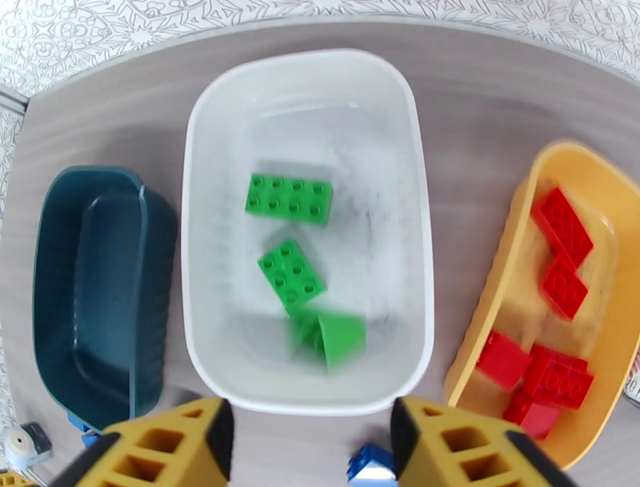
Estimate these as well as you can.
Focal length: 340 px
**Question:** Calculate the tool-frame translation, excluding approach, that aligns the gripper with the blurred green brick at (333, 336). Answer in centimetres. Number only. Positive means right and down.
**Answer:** [0.9, 8.2]

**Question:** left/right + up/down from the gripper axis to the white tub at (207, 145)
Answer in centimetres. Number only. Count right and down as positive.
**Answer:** [-8.6, -4.4]

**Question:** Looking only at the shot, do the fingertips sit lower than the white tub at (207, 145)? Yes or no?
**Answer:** Yes

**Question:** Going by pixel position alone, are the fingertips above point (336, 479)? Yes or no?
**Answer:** Yes

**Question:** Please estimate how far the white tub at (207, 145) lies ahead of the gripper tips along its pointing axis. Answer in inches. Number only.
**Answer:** 7.5

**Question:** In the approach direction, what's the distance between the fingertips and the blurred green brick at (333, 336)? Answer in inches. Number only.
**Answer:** 5.0

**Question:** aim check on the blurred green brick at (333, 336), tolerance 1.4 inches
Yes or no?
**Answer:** No

